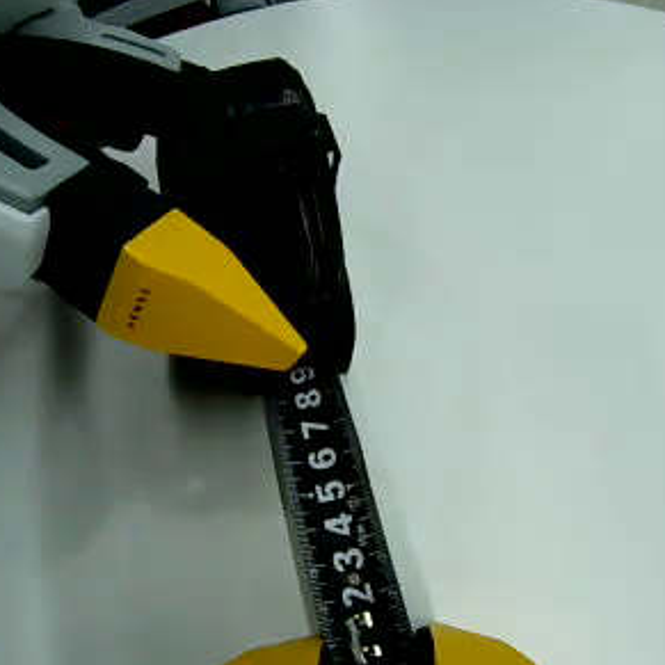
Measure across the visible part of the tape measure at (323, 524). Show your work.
True span ≈ 2.3 cm
Edges: (291, 534), (376, 510)
Apparent span = √((376 − 291)² + (534 − 510)²) = 88 px
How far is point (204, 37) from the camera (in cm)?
31.5
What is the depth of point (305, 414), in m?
0.135
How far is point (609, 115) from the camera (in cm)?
23.5
